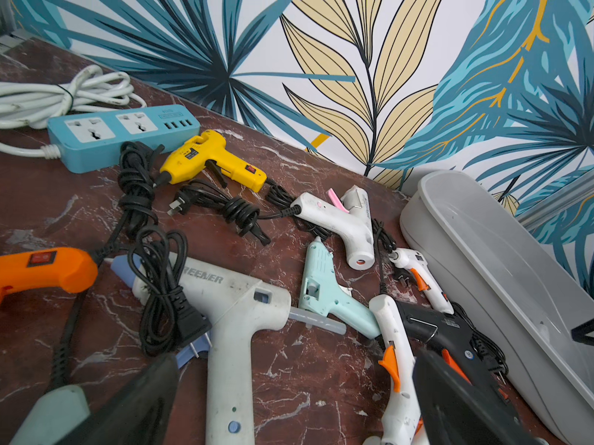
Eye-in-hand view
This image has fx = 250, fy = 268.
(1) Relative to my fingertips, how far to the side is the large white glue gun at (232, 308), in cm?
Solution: left: 5.7
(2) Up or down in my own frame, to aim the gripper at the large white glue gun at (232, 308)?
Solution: down
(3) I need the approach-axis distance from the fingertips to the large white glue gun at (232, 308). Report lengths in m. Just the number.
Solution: 0.105
